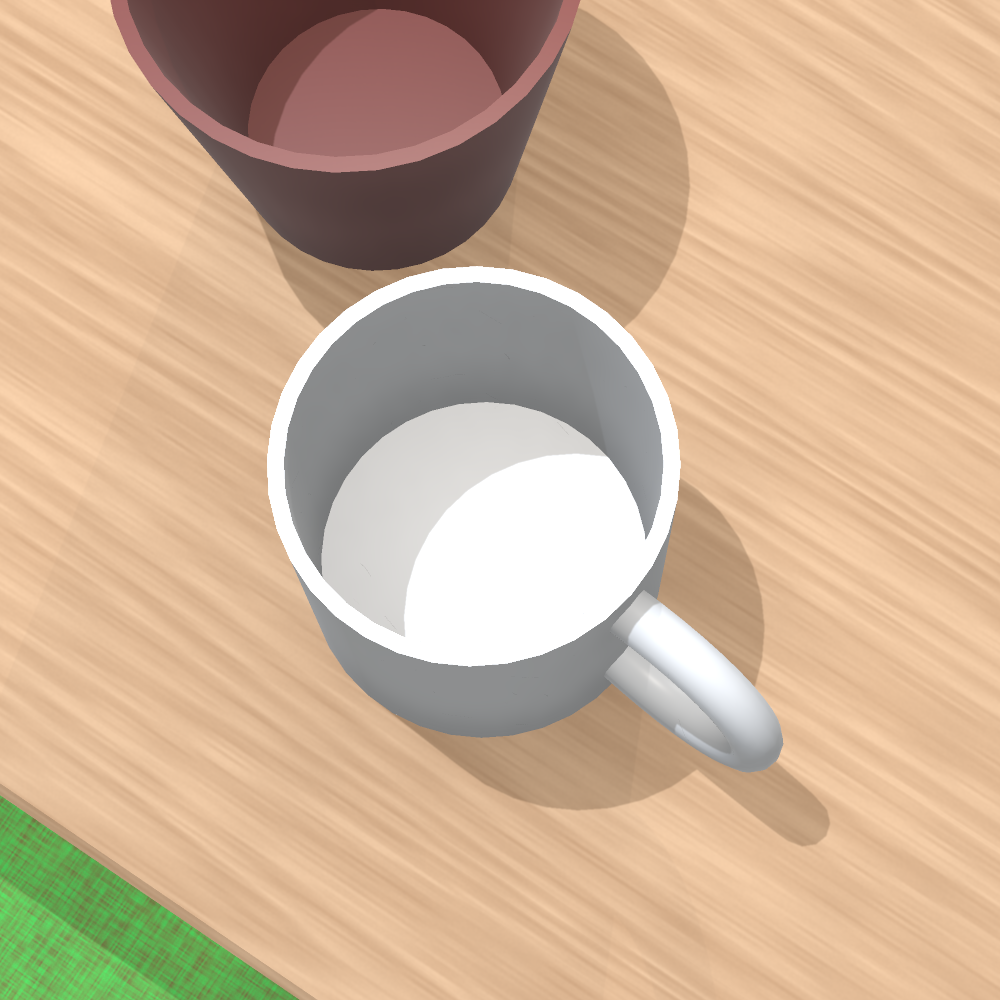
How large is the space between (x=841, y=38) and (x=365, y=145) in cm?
10.7

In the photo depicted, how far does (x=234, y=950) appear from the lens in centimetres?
51.3

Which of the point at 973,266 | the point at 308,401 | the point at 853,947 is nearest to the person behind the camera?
the point at 308,401

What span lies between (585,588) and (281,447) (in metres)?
0.095

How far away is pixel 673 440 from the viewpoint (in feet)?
1.483

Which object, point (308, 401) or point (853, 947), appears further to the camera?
point (853, 947)

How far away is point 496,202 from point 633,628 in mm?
123

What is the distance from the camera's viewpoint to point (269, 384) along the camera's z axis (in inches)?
21.29

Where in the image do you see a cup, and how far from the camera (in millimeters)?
[356, 108], 551 millimeters

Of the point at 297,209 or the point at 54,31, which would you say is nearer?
the point at 297,209

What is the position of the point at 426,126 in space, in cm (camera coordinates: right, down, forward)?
(-1.6, -8.1, 55.0)

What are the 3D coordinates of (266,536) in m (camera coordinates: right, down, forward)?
(-0.049, 0.008, 0.533)

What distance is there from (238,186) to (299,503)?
73 millimetres

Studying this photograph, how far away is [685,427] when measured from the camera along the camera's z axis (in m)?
0.537

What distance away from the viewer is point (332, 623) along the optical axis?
1.514 ft

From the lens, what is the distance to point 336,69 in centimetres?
55.4

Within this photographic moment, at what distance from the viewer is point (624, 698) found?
1.716ft

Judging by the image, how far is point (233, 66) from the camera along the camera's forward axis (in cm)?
53.7
